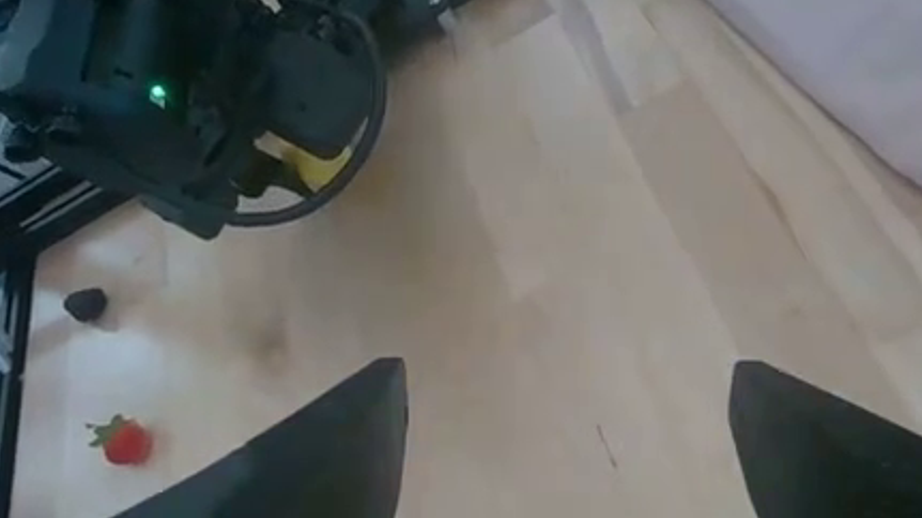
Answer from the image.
Give me the depth of the strawberry seen at (123, 435). (Unit: cm)
42.8 centimetres.
Should you shift left or right to be lined up with the strawberry seen at (123, 435)?
Left.
In the gripper's own coordinates, how far up or down is the strawberry seen at (123, 435) from its approach axis, in cm?
17.7 centimetres down.
